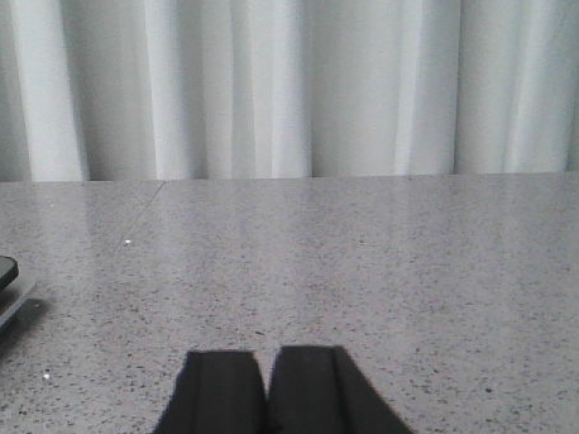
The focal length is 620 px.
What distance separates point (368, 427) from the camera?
8.1 cm

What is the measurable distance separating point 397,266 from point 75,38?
0.453m

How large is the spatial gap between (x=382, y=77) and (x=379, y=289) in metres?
0.349

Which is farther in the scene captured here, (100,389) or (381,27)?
(381,27)

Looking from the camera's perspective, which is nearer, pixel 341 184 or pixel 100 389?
pixel 100 389

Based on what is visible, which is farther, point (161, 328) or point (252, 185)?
point (252, 185)

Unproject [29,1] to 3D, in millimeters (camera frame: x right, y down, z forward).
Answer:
(-275, -227, 652)

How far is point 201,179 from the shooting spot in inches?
29.24

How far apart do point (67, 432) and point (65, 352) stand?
0.251 ft

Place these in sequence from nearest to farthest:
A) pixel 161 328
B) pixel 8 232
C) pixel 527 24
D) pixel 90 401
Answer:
pixel 90 401, pixel 161 328, pixel 8 232, pixel 527 24

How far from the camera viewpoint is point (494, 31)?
69.2cm

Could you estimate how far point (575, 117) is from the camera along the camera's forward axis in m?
0.727

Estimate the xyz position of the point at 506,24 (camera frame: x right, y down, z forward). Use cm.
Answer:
(23.0, -20.5, 68.8)

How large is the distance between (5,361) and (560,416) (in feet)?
0.932

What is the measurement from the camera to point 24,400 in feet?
0.988

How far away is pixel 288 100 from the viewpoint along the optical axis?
27.29 inches

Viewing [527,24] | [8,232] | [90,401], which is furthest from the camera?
[527,24]

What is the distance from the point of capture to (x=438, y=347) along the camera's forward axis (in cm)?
35.3

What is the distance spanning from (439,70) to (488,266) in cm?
30.5

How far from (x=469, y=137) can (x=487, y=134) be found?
19 mm

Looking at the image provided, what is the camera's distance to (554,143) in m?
0.722

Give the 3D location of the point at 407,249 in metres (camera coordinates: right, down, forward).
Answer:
(0.093, 0.026, 0.500)

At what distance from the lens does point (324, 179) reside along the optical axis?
0.720m
